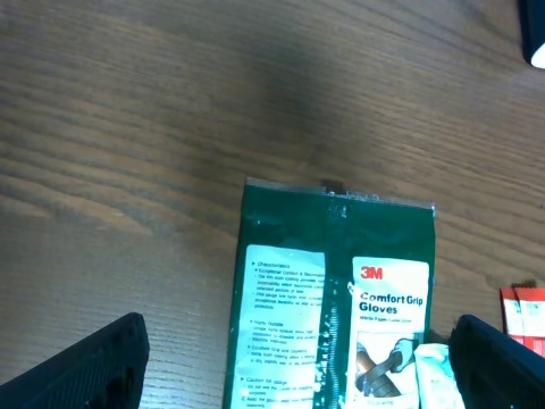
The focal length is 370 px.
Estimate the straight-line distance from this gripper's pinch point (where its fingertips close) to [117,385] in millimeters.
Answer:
42

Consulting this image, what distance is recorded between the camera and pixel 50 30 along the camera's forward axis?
250 mm

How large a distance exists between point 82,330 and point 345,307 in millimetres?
157

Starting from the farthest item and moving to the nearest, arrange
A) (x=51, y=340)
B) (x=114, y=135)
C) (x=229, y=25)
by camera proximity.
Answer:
(x=229, y=25), (x=114, y=135), (x=51, y=340)

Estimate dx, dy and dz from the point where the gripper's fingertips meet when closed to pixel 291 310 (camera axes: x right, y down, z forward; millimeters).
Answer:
(7, 32, 132)

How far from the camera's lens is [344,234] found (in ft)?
0.799

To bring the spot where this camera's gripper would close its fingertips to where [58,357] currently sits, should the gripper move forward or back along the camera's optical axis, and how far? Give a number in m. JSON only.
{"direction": "back", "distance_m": 0.023}

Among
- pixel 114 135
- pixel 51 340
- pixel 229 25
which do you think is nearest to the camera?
pixel 51 340

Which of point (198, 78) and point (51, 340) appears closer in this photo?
point (51, 340)

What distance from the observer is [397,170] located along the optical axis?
0.270 metres

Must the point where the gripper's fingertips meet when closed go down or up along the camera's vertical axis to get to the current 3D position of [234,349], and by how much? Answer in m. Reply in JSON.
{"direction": "down", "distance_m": 0.054}

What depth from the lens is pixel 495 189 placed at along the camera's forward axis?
28.1cm

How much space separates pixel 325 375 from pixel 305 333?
0.092 ft

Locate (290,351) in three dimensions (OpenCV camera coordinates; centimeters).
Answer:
(1.1, 8.9, 22.4)

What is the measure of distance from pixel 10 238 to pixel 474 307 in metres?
0.308

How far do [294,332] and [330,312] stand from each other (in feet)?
0.083

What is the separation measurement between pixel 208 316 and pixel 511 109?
0.292 metres

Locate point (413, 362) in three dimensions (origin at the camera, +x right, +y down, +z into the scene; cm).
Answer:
(9.3, 10.4, 23.5)

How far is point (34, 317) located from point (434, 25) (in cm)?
35.8

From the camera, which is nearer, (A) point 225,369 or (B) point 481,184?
(A) point 225,369

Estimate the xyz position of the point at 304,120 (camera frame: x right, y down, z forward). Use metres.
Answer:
(0.024, -0.060, 0.266)

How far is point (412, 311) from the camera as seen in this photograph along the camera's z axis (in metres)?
0.239

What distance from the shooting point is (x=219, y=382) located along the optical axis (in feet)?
0.745

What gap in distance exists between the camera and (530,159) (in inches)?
11.47

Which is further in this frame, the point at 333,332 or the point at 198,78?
the point at 198,78

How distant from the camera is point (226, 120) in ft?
0.844

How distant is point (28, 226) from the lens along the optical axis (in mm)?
227
